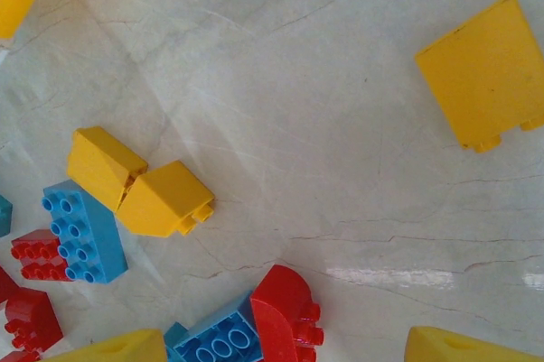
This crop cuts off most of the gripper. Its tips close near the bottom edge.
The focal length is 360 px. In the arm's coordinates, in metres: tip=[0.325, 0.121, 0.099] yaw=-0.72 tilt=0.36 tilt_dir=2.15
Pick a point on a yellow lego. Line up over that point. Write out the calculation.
Yellow lego: pixel (486, 71)
Spot straight below the gripper: (346, 224)
Gap right in the image ≈ 0.046 m
Gap up in the image ≈ 0.068 m
Image right, in the arm's axes = (cos(yaw), sin(yaw)) = (cos(-0.72), sin(-0.72)) = (0.752, -0.659)
Image up, in the arm's axes = (-sin(yaw), cos(yaw)) = (0.659, 0.752)
Move = gap right × image right + gap up × image up = 0.046 × (0.752, -0.659) + 0.068 × (0.659, 0.752) = (0.079, 0.021) m
New position = tip + move = (0.325, 0.121) + (0.079, 0.021) = (0.404, 0.142) m
Length of the move = √(0.079² + 0.021²) = 0.082 m
Lined up to begin with (within 0.02 m)? 0.082 ≥ 0.02, so no
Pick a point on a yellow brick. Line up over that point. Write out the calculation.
Yellow brick: pixel (105, 166)
Spot straight below the gripper: (346, 224)
Gap right in the image ≈ -0.129 m
Gap up in the image ≈ 0.023 m
Image right, in the arm's axes = (cos(yaw), sin(yaw)) = (cos(-0.72), sin(-0.72)) = (0.752, -0.659)
Image up, in the arm's axes = (-sin(yaw), cos(yaw)) = (0.659, 0.752)
Move = gap right × image right + gap up × image up = -0.129 × (0.752, -0.659) + 0.023 × (0.659, 0.752) = (-0.082, 0.102) m
New position = tip + move = (0.325, 0.121) + (-0.082, 0.102) = (0.243, 0.223) m
Length of the move = √((-0.082)² + 0.102²) = 0.131 m
Lined up to begin with (within 0.02 m)? 0.131 ≥ 0.02, so no
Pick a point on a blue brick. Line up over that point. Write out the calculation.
Blue brick: pixel (82, 224)
Spot straight below the gripper: (346, 224)
Gap right in the image ≈ -0.153 m
Gap up in the image ≈ -0.013 m
Image right, in the arm's axes = (cos(yaw), sin(yaw)) = (cos(-0.72), sin(-0.72)) = (0.752, -0.659)
Image up, in the arm's axes = (-sin(yaw), cos(yaw)) = (0.659, 0.752)
Move = gap right × image right + gap up × image up = -0.153 × (0.752, -0.659) + (-0.013) × (0.659, 0.752) = (-0.124, 0.091) m
New position = tip + move = (0.325, 0.121) + (-0.124, 0.091) = (0.201, 0.212) m
Length of the move = √((-0.124)² + 0.091²) = 0.154 m
Lined up to begin with (within 0.02 m)? 0.154 ≥ 0.02, so no
